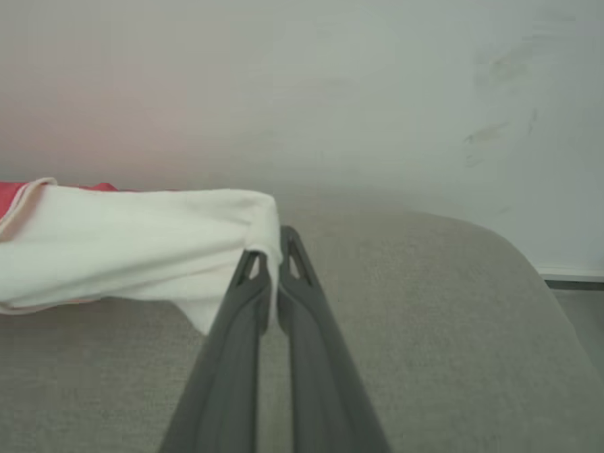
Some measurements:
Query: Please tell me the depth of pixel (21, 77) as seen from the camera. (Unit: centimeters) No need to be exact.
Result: About 33 cm.
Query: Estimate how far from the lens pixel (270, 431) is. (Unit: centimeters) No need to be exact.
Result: About 19 cm.
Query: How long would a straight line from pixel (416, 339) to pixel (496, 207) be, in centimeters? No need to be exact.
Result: About 37 cm.
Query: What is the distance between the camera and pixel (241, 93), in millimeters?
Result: About 369 mm.
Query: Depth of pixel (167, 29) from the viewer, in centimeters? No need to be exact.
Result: About 31 cm.
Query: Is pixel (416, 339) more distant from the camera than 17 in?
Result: No.
